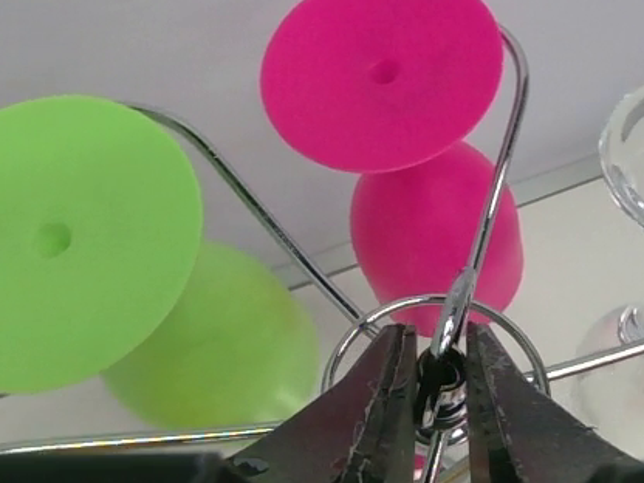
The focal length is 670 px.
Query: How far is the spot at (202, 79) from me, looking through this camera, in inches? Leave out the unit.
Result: 16.4
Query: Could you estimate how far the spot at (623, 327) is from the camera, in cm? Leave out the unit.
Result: 50.0
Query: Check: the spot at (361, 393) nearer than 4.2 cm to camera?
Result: no
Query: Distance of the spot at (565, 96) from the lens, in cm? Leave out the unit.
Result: 51.8
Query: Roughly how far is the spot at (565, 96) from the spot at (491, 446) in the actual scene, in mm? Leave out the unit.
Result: 494
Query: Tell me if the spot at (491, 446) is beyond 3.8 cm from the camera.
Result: yes
